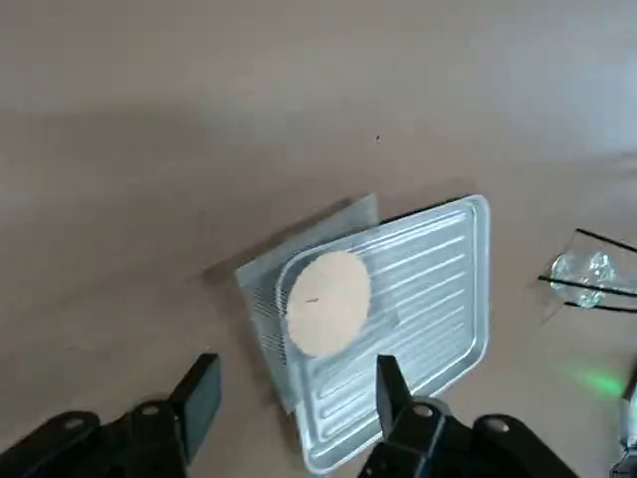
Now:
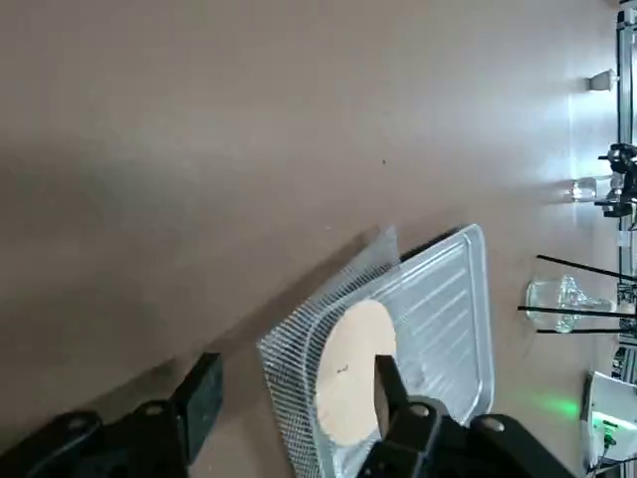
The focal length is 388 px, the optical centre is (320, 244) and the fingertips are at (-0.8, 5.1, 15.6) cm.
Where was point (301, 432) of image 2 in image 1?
[273, 339]
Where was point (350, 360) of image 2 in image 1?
[321, 296]
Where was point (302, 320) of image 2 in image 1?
[276, 260]
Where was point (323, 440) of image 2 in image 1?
[293, 348]
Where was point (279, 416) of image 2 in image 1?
[253, 323]
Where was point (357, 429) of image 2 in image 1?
[325, 347]
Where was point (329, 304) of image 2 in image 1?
[302, 251]
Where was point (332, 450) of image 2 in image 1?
[302, 357]
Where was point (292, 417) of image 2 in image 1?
[267, 327]
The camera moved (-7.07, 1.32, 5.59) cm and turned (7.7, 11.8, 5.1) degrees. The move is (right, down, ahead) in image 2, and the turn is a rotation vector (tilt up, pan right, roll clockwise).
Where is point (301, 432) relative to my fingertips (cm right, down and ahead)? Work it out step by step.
Same point in image 1: (273, 339)
Lens distortion: small
With the camera's turn undone = (273, 339) rotated by (-7.7, -11.8, -5.1) degrees = (197, 411)
Disparity in x = 197 - 301 = -104 px
Pixels from centre = 197 - 320 = -123 px
Depth = (focal length · move right - pixels from centre · move ahead) / disparity = (388 · (-7.07) - (-123) · 5.59) / (-104) = (-2743.16 - (-687.57)) / (-104) = -2055.59 / (-104) = 19.8 cm
Right of the camera = (x - centre x) · depth / focal length = (301 - 320) · 19.8 / 388 = -1.0 cm
Down from the camera = (y - centre y) · depth / focal length = (432 - 244) · 19.8 / 388 = 9.6 cm
From the fingertips = (right, down, depth) - fingertips = (-1.0, 9.6, 19.8) - (-0.8, 5.1, 15.6) = (-0.2, 4.5, 4.2) cm
Between the fingers? no
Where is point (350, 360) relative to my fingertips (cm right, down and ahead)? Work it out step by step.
Same point in image 1: (321, 296)
Lens distortion: small
With the camera's turn undone = (321, 296) rotated by (-7.7, -11.8, -5.1) degrees = (246, 355)
Disparity in x = 246 - 350 = -104 px
Pixels from centre = 246 - 320 = -74 px
Depth = (focal length · move right - pixels from centre · move ahead) / disparity = (388 · (-7.07) - (-74) · 5.59) / (-104) = (-2743.16 - (-413.66)) / (-104) = -2329.5 / (-104) = 22.4 cm
Right of the camera = (x - centre x) · depth / focal length = (350 - 320) · 22.4 / 388 = 1.7 cm
Down from the camera = (y - centre y) · depth / focal length = (360 - 244) · 22.4 / 388 = 6.7 cm
From the fingertips = (right, down, depth) - fingertips = (1.7, 6.7, 22.4) - (-0.8, 5.1, 15.6) = (2.5, 1.6, 6.8) cm
Between the fingers? no
